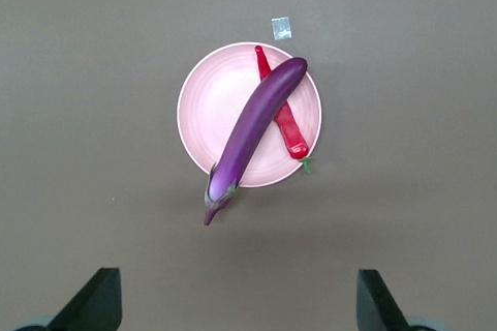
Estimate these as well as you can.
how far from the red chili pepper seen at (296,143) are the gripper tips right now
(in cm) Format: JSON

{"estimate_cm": 37.2}

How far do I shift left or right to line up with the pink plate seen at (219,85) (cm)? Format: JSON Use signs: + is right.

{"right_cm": -5.5}

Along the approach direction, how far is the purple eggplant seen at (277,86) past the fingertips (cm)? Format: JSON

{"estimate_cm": 35.8}

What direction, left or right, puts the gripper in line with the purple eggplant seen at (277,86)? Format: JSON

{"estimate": "right"}

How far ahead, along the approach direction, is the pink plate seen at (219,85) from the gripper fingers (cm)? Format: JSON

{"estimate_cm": 40.9}

